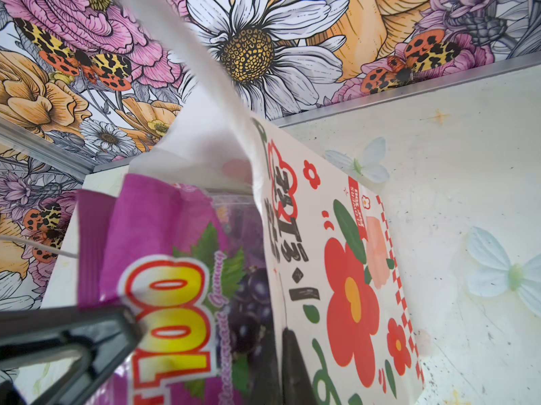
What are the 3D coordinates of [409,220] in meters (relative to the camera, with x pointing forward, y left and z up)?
(0.324, -0.205, -0.026)

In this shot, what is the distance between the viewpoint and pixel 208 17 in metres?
0.353

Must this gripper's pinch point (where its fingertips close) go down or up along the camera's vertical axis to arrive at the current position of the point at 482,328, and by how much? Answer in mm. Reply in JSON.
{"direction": "down", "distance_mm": 84}

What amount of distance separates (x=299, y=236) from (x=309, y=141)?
1.122 ft

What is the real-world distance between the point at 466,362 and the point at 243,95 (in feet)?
1.710

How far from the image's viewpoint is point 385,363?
175mm

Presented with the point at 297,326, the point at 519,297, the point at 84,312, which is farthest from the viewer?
the point at 519,297

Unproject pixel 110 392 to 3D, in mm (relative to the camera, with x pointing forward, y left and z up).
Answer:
(79, 56, -62)

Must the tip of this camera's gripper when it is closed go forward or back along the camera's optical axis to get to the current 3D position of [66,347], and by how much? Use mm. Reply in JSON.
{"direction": "back", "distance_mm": 20}

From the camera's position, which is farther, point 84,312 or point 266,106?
point 266,106

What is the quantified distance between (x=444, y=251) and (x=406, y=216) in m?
0.064

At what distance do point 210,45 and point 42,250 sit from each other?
0.677 m

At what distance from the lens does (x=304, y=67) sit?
16.16 inches

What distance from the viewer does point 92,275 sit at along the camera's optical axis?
0.082 meters

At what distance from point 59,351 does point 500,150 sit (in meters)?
0.473

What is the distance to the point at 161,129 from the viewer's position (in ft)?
1.902

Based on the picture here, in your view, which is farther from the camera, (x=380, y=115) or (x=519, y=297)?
(x=380, y=115)

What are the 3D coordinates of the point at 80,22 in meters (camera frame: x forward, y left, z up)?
(0.375, 0.287, 0.256)

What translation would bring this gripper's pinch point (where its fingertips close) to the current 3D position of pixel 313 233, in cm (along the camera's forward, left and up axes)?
(5.4, -2.5, 3.6)

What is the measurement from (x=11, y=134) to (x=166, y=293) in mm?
810

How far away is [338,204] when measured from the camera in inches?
7.67

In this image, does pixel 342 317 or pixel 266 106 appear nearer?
pixel 342 317

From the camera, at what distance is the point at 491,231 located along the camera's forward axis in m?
0.281

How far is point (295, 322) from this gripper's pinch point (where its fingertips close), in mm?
15

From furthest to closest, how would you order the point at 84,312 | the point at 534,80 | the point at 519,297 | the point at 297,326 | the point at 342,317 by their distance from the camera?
the point at 534,80, the point at 519,297, the point at 342,317, the point at 297,326, the point at 84,312

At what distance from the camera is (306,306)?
0.115m

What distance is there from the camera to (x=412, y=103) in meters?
0.389
